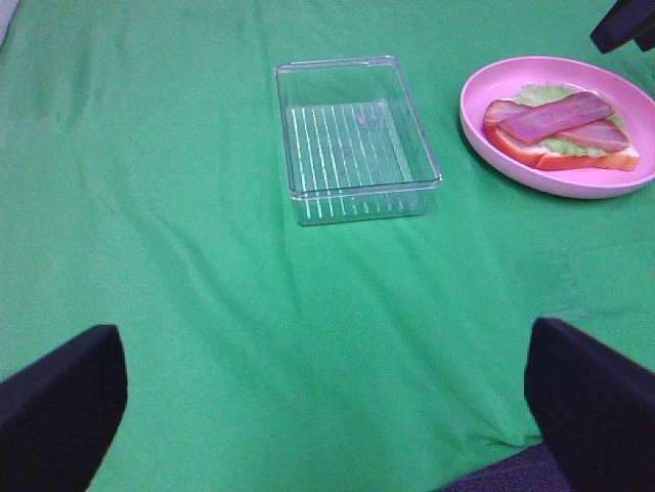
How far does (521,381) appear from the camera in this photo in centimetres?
37.2

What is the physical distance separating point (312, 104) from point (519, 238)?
10.54 inches

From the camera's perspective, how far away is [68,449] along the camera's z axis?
0.095m

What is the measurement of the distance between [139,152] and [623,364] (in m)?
0.501

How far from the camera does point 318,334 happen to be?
392mm

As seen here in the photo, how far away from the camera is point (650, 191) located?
19.53 inches

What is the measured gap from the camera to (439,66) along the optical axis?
0.626 metres

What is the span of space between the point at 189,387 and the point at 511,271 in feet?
0.907

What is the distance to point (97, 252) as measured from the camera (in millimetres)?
440

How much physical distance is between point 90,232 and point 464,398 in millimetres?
342

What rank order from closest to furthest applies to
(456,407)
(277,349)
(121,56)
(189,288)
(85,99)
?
(456,407) → (277,349) → (189,288) → (85,99) → (121,56)

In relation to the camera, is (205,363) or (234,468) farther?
(205,363)

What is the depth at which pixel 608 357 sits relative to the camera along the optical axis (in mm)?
97

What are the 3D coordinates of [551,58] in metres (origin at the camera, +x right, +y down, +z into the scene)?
(0.258, -0.188, 0.583)

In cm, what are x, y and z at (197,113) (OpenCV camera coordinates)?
(-14.3, -12.2, 56.2)

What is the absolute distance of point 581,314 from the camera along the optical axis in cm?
40.8

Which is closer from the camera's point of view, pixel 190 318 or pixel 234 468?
pixel 234 468

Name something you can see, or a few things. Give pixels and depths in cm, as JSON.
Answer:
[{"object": "plate", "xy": [481, 92], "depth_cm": 56.6}]
